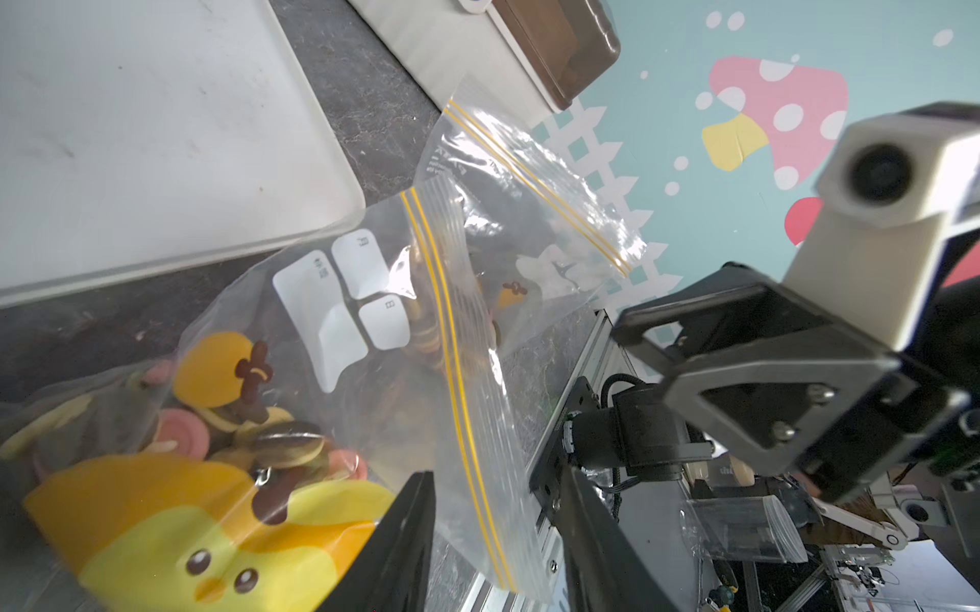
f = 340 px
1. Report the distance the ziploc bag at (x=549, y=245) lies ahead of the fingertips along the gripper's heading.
0.189 metres
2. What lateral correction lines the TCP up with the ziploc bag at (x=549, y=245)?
0.042 metres to the right
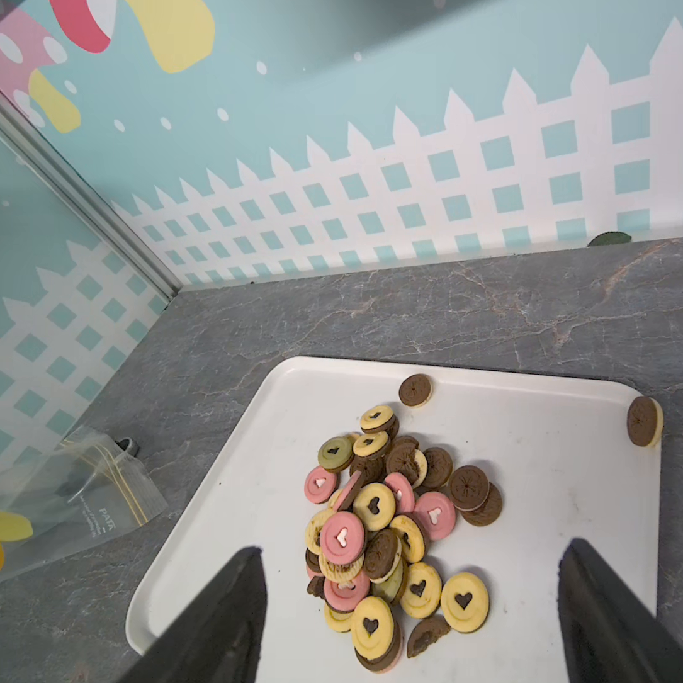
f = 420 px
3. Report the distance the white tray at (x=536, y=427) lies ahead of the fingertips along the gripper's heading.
0.202 metres
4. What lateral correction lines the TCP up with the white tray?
0.099 metres to the right
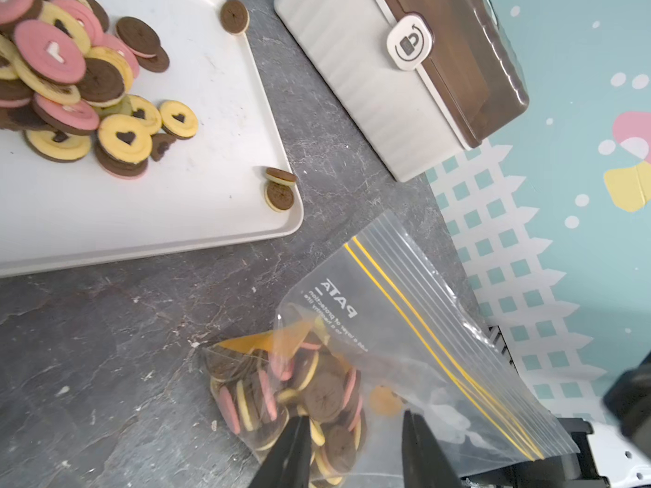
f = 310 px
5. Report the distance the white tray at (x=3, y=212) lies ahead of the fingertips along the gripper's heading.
0.104 metres
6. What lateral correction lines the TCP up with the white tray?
0.196 metres to the left
